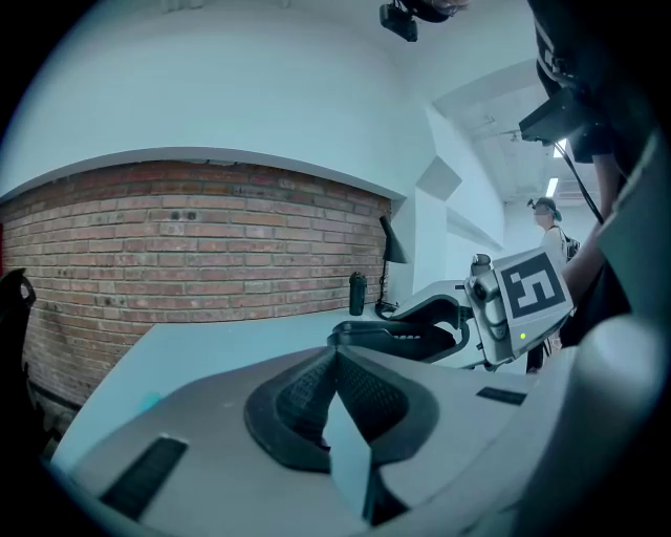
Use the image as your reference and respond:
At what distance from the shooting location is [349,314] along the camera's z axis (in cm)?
75.6

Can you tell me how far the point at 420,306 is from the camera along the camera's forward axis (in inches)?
7.11

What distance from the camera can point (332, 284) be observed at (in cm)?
80.2

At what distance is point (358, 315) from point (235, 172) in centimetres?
83.6

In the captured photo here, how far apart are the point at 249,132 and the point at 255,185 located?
0.210 m

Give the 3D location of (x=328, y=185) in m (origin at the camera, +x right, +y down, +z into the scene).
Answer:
(-0.024, -0.407, 0.743)

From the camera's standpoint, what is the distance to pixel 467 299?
5.84 inches

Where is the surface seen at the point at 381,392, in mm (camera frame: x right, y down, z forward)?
(22, 60, 61)

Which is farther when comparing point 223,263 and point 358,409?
point 223,263

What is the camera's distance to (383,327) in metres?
0.162

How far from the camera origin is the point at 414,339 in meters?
0.167

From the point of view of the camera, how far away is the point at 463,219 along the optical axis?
136.9 centimetres

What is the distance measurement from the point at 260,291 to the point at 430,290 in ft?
2.062

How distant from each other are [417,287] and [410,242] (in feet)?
0.862

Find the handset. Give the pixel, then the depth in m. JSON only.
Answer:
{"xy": [390, 337], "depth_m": 0.157}

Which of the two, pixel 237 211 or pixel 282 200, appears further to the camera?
pixel 282 200

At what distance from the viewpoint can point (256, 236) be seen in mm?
609

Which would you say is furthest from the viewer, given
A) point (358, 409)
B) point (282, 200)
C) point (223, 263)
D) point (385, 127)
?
point (385, 127)
